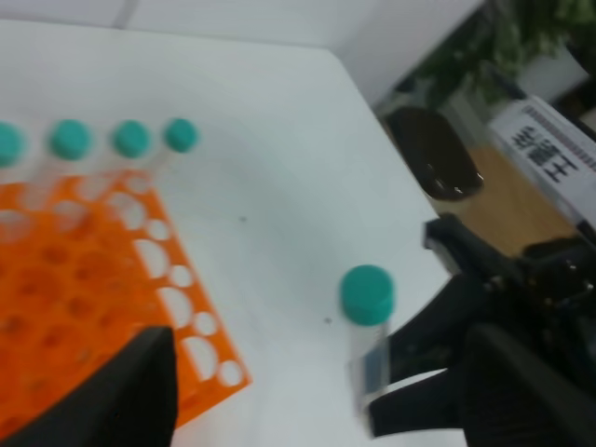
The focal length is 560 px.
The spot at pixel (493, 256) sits 28.4cm from the camera.
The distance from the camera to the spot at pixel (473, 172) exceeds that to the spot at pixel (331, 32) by 71.1cm.
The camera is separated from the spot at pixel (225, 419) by 40.5cm.
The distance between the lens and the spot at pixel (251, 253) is 50.7cm.
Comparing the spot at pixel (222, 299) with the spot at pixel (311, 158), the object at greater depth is the spot at pixel (311, 158).
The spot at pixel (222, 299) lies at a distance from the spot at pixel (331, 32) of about 46.9cm.
